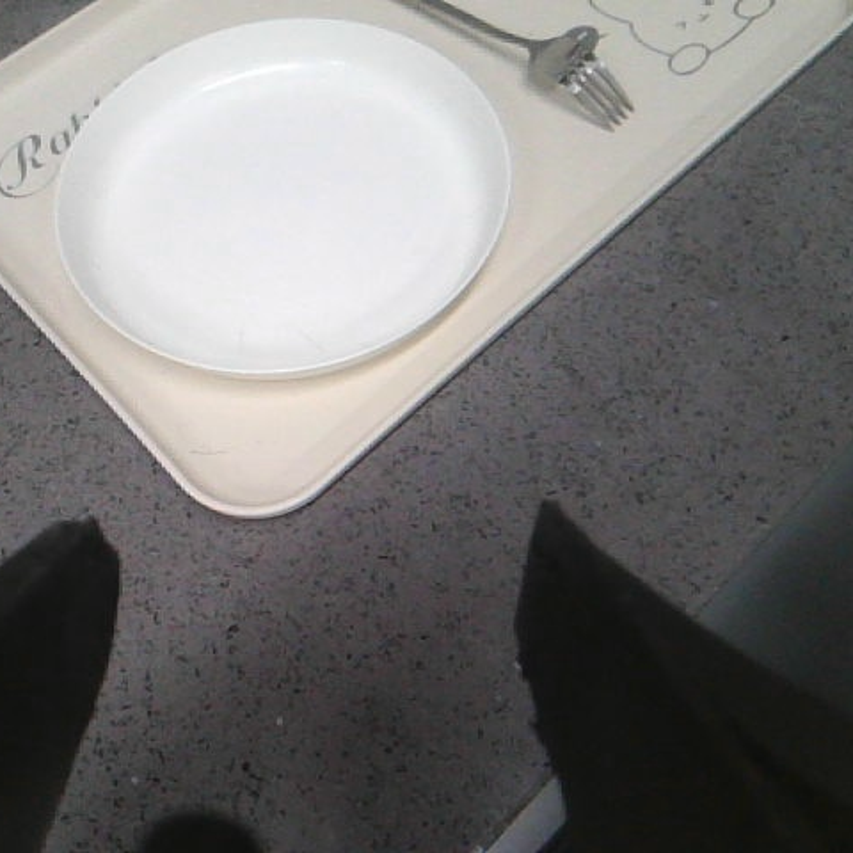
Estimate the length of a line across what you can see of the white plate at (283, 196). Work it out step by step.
Actual size ≈ 18.2 cm
Edge pixels: (57, 199), (507, 199)
Size in the image = 507 - 57 = 450 px
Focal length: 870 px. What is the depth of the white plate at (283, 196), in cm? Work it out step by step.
Depth = focal length · actual size / size in the image = 870 · 18.2 / 450 = 35.2 cm
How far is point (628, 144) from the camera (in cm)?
36.6
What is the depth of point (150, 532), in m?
0.31
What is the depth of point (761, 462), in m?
0.29
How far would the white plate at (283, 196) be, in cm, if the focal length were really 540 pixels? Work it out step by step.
Depth = focal length · actual size / size in the image = 540 · 18.2 / 450 = 21.8 cm
